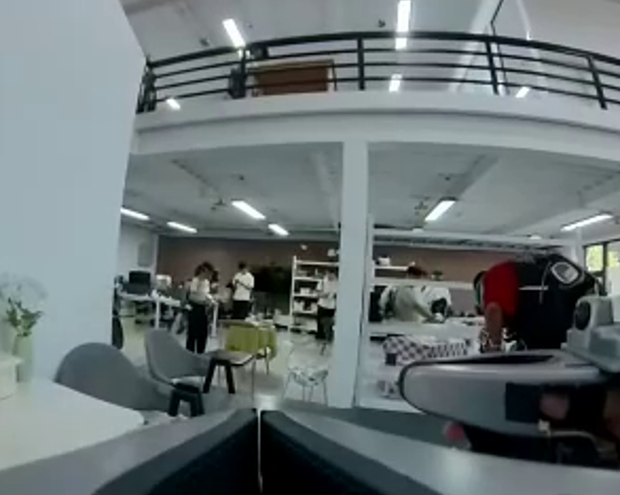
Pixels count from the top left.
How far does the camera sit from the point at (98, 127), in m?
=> Around 0.975 m.
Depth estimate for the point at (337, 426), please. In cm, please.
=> I'd say 9.4 cm.
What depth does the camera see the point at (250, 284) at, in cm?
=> Looks like 563.8 cm.
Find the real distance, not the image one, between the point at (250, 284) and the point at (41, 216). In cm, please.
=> About 495.8 cm, straight-line.
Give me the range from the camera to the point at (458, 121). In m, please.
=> About 2.694 m.
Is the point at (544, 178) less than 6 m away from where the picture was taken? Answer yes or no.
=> yes
